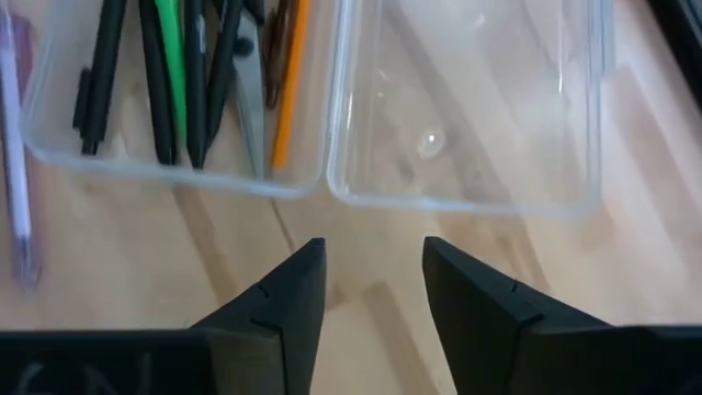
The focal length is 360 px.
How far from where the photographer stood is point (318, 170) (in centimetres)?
20.6

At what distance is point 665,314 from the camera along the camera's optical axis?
0.261 metres

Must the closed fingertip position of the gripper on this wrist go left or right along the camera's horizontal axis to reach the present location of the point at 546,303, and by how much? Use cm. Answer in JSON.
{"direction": "right", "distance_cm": 2.7}

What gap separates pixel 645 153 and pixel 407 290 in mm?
231

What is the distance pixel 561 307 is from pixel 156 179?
0.182m

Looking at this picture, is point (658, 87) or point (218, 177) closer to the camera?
point (218, 177)

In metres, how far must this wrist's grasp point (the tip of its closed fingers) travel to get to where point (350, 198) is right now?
0.102

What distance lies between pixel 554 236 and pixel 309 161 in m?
0.175

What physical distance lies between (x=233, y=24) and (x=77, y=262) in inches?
5.55

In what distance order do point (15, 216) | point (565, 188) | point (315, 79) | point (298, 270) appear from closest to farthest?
point (298, 270) → point (15, 216) → point (315, 79) → point (565, 188)

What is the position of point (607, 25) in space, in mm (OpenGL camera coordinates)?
(211, 142, -289)

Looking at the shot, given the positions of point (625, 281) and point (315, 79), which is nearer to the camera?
point (315, 79)

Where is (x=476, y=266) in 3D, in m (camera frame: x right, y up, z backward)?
(0.030, -0.016, -0.085)

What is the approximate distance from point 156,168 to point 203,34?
75 mm

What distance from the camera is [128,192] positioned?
17.6cm

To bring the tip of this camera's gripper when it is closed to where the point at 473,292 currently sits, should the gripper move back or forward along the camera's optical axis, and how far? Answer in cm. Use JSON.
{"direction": "back", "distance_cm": 3.4}

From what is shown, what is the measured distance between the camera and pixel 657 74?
0.971ft

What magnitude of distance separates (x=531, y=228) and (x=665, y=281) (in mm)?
124

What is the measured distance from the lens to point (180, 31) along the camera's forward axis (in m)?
0.185

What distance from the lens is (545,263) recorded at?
23.9 cm

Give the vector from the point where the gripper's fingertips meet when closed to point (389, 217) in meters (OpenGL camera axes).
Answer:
(0.013, 0.007, -0.104)

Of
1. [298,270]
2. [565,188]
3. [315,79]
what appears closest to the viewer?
[298,270]

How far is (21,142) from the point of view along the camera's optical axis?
165mm

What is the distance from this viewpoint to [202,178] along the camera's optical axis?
0.187 metres

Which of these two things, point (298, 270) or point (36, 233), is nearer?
point (298, 270)

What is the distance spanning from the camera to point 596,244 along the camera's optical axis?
0.253m

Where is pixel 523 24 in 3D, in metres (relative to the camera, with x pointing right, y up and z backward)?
(0.131, 0.131, -0.266)
